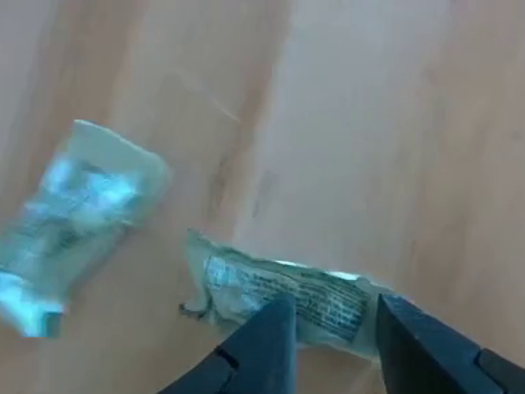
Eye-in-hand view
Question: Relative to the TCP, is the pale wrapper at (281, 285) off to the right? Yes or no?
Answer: No.

